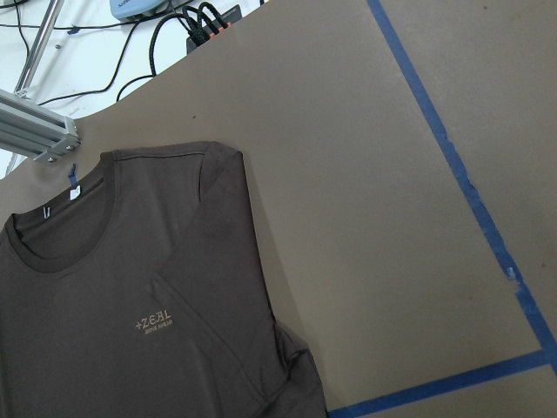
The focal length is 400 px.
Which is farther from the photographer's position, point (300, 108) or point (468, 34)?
point (300, 108)

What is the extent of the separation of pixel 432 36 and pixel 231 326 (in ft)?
1.046

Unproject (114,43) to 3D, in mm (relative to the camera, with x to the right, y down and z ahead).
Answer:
(-277, -276, 673)

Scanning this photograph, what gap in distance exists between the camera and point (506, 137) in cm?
31.5

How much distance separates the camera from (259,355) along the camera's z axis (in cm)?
35.6

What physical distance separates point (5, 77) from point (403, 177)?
815mm

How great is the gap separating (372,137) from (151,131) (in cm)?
25.6

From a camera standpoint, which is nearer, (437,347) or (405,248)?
(437,347)

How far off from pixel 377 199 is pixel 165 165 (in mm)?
238

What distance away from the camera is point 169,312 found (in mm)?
409

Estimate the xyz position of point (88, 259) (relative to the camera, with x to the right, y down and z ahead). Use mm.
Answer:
(-223, 60, 469)

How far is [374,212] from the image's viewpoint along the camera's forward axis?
34.6cm

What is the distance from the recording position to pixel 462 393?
296 mm

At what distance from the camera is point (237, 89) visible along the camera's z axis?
43.0 centimetres

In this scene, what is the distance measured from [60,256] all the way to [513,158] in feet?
1.611

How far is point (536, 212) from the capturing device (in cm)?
29.8

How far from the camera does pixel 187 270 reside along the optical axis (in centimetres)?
40.9

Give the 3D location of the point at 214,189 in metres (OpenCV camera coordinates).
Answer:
(-0.067, -0.019, 0.417)

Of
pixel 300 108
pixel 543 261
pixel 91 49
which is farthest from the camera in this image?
pixel 91 49

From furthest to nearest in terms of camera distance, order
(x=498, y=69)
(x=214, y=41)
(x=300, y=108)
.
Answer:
(x=214, y=41) → (x=300, y=108) → (x=498, y=69)

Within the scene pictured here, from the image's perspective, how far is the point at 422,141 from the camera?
0.341 m

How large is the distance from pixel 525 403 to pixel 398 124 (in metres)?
0.232

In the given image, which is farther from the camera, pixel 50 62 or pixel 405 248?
pixel 50 62
